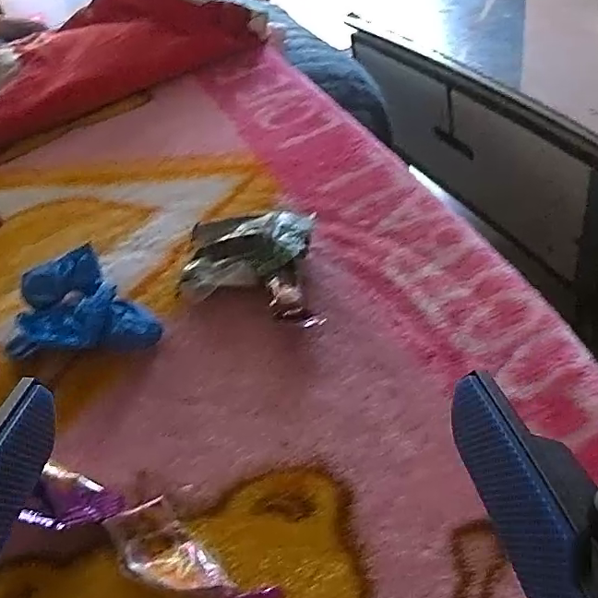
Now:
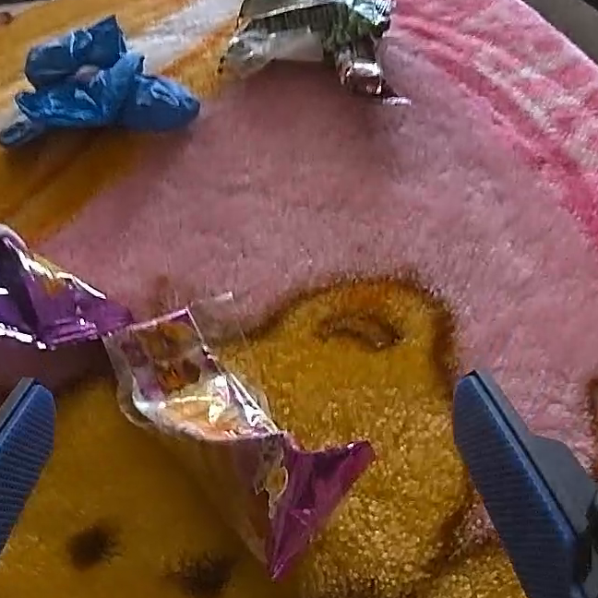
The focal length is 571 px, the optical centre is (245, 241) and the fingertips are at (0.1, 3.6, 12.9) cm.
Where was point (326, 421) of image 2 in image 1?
[262, 570]
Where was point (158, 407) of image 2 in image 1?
[144, 566]
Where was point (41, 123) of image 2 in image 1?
[38, 343]
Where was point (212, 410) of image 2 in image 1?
[181, 567]
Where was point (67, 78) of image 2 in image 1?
[57, 304]
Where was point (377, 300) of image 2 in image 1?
[297, 483]
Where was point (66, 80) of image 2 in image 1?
[56, 305]
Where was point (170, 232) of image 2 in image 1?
[146, 435]
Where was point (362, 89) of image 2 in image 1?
[285, 314]
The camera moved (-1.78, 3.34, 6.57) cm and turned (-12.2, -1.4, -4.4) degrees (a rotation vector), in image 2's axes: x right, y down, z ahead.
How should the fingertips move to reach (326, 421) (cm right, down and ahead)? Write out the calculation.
In image 1: (262, 570)
Lens distortion: too large to triangulate
Estimated depth ≈ 13.8 cm
Right of the camera ≈ 2.0 cm
Down from the camera ≈ 4.5 cm
From the fingertips = (right, down, depth) - fingertips = (2.0, 4.5, 13.8) - (0.1, 3.6, 12.9) = (1.9, 0.9, 0.9) cm
Between the fingers? maybe
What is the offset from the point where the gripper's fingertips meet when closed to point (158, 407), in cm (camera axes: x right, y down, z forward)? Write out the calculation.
In image 1: (144, 566)
Lens distortion: too large to triangulate
Estimated depth ≈ 14.1 cm
Right of the camera ≈ -2.3 cm
Down from the camera ≈ 4.3 cm
From the fingertips = (right, down, depth) - fingertips = (-2.3, 4.3, 14.1) - (0.1, 3.6, 12.9) = (-2.4, 0.7, 1.2) cm
Between the fingers? maybe
